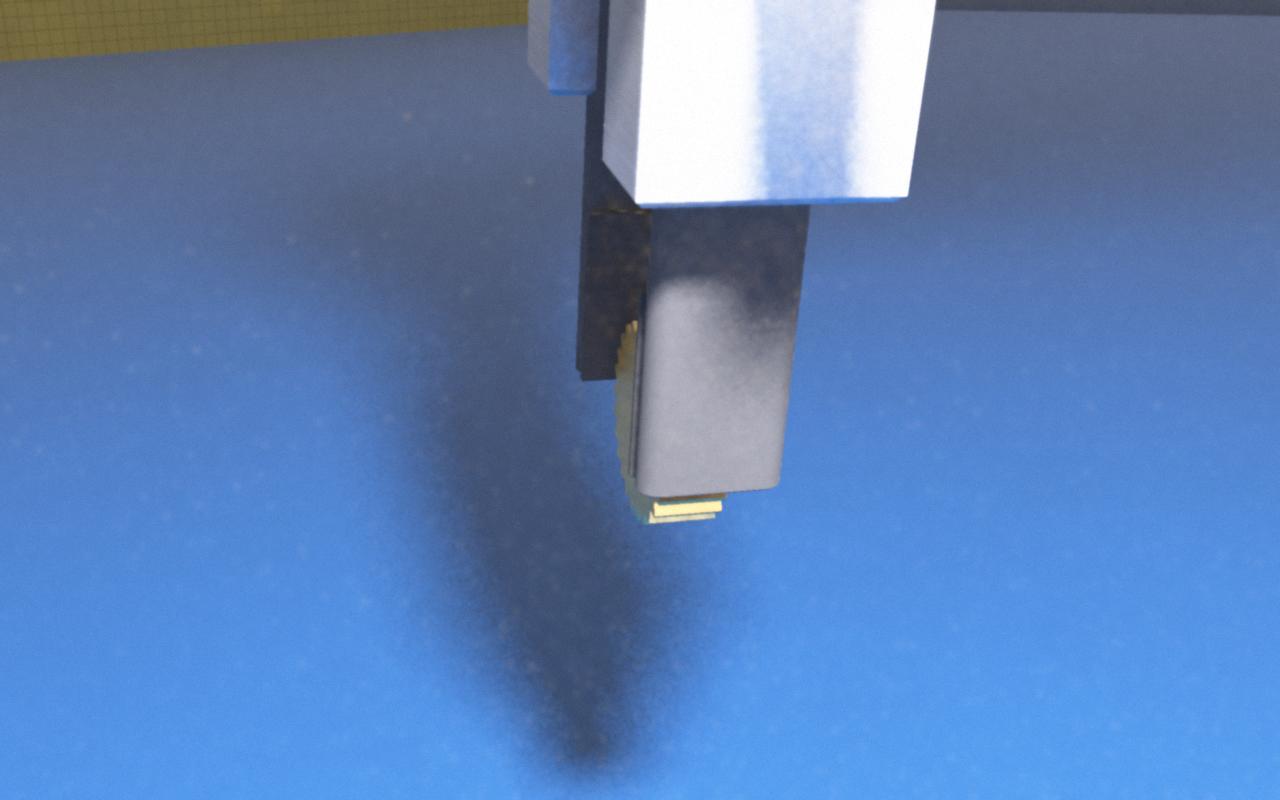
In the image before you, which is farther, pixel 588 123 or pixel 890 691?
pixel 890 691

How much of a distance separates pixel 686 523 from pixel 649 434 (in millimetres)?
285

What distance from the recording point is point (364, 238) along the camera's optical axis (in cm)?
93.6

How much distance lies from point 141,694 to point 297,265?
526mm

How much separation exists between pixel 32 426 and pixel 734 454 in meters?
0.469

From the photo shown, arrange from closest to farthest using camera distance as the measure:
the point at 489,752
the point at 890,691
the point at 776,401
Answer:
the point at 776,401 → the point at 489,752 → the point at 890,691

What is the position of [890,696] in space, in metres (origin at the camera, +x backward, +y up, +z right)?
(-0.354, -0.074, 0.062)

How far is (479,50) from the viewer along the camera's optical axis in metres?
2.638

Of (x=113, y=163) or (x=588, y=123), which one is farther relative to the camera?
(x=113, y=163)

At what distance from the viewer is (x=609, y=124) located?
0.163 m

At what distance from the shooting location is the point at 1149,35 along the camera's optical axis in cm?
258.2

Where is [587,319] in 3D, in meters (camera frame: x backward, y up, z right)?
(-0.211, 0.012, -0.008)

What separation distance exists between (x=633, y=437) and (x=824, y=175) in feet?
0.152

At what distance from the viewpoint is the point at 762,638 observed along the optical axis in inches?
15.16

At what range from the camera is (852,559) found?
0.433m

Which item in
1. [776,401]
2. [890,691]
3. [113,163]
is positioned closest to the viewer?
[776,401]

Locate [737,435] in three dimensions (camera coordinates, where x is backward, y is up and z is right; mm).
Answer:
(-183, -5, 13)

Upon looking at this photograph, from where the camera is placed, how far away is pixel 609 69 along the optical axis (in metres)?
0.161

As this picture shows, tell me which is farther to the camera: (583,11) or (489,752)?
(489,752)

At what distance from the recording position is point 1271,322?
0.681 m

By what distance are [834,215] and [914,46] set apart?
0.831m

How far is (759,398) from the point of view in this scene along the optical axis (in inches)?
7.13
